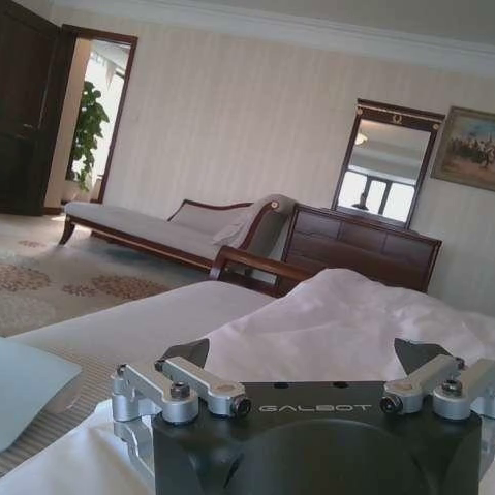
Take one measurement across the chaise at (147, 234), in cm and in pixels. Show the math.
Real size ≈ 184.0 cm
Edges: (61, 238), (279, 230)
Size in the image = √((279 - 61)² + (238 - 230)²) = 218 px
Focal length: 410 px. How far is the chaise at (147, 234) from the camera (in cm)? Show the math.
Depth = focal length × real size / size in the image = 410 × 184.0 / 218 = 346.1 cm
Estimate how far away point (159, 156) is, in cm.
397.0
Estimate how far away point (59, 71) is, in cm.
411.6
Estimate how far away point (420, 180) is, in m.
3.411
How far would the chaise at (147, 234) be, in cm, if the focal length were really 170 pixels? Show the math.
Depth = focal length × real size / size in the image = 170 × 184.0 / 218 = 143.5 cm
